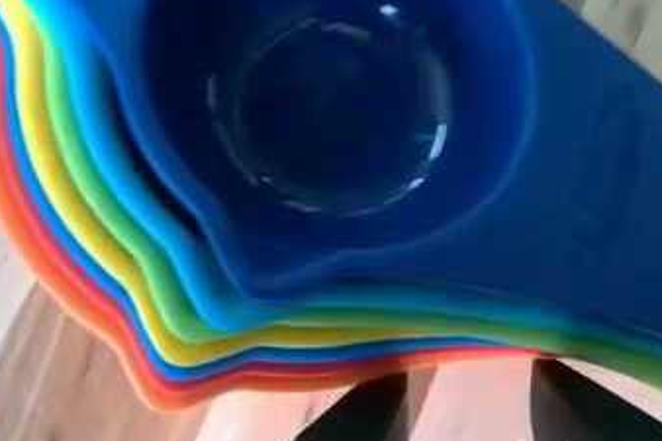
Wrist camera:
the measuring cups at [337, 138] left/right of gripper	left
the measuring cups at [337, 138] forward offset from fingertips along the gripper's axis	2.2 centimetres
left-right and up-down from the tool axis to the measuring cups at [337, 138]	left: 2.5 centimetres, up: 4.0 centimetres
